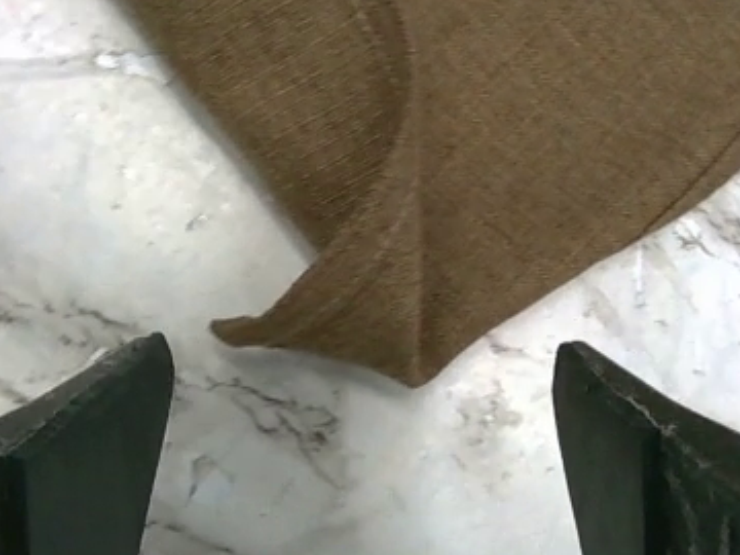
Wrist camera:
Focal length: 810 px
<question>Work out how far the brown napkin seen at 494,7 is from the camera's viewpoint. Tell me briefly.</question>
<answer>0.207 m or so.</answer>
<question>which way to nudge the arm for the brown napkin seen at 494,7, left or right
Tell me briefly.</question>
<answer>Right!</answer>
